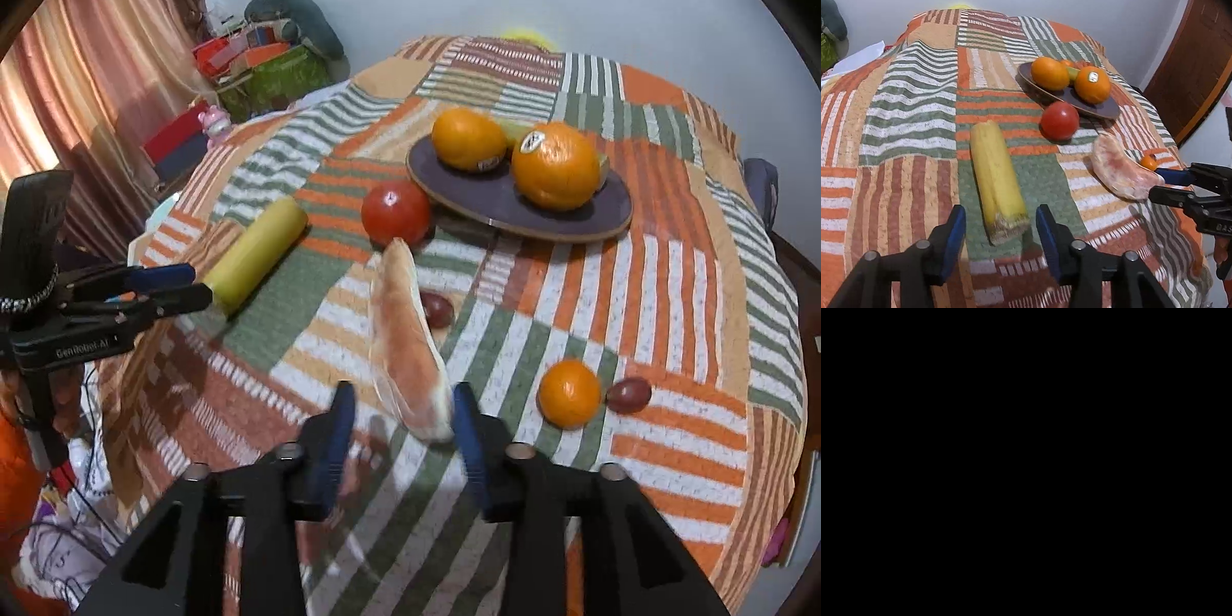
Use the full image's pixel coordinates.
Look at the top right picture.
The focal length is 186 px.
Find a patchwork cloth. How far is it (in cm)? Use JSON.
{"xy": [911, 149], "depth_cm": 17.3}
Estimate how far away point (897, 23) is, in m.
0.855
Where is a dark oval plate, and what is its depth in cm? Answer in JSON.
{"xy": [1097, 104], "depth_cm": 26.8}
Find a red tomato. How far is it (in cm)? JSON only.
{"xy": [1059, 120], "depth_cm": 20.0}
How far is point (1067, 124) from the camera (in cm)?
19.9
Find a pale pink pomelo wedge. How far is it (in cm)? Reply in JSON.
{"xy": [1122, 171], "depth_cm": 17.4}
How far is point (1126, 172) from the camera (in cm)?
17.1
